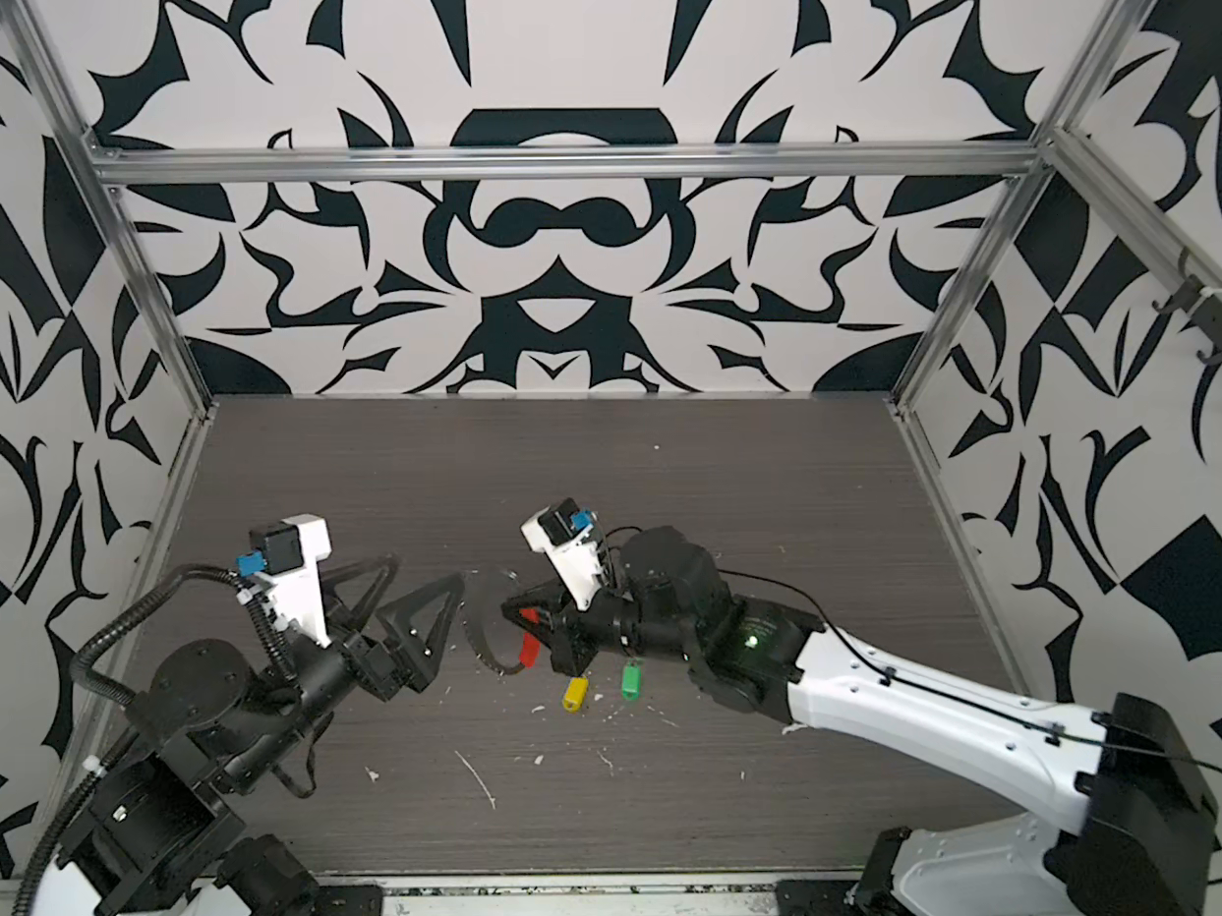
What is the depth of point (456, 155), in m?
0.967
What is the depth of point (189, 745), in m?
0.442
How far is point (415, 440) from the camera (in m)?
1.255
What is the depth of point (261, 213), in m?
1.020
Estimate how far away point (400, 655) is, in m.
0.518
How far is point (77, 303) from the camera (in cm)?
94.7
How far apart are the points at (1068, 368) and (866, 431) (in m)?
0.343
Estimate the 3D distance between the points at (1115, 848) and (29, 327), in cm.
106.8
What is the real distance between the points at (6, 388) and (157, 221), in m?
0.335
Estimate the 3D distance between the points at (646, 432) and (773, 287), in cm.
29.7
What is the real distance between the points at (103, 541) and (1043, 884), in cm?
106.8
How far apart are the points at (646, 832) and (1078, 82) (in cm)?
99.0
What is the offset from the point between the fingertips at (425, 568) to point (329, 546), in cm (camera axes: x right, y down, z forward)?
-5.8, -2.5, -7.9
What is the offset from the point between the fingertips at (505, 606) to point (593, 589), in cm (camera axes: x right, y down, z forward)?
7.9, -2.9, -7.2
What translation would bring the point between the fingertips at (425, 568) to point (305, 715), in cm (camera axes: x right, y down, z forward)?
-7.3, 9.2, -8.8
